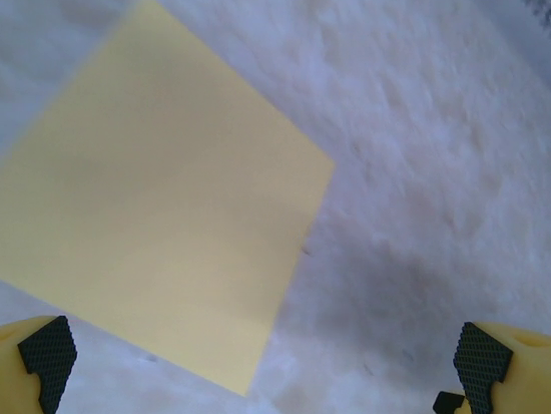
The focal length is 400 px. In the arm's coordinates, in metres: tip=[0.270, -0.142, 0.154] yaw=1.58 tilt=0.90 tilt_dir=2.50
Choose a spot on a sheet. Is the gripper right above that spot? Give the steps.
Sheet: at (143, 191)
Going straight down, the gripper lands at: (98, 306)
Error right in the picture ≈ 0.020 m
Error up in the picture ≈ 0.065 m
Picture right, in the arm's axes = (cos(yaw), sin(yaw)) = (cos(1.58), sin(1.58)) = (-0.009, 1.000)
Picture up, in the arm's axes = (-sin(yaw), cos(yaw)) = (-1.000, -0.009)
Move = error right × picture right + error up × picture up = 0.020 × (-0.009, 1.000) + 0.065 × (-1.000, -0.009) = (-0.065, 0.019) m
Target = tip + move = (0.270, -0.142) + (-0.065, 0.019) = (0.205, -0.123) m
Length of the move = √((-0.065)² + 0.019²) = 0.068 m
Lined up (within 0.02 m)? 0.068 ≥ 0.02, so no
